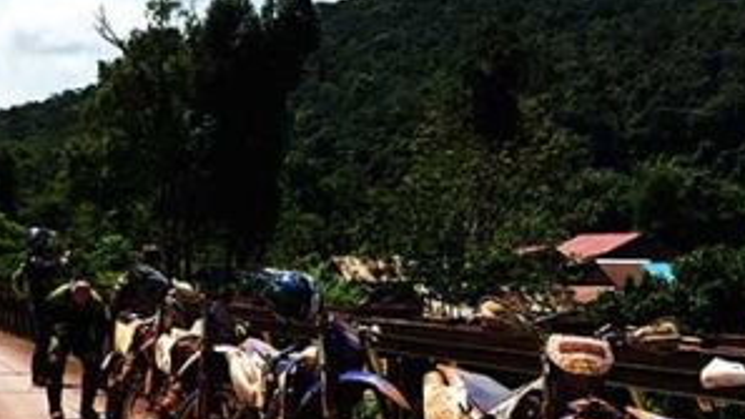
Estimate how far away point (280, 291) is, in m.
8.477
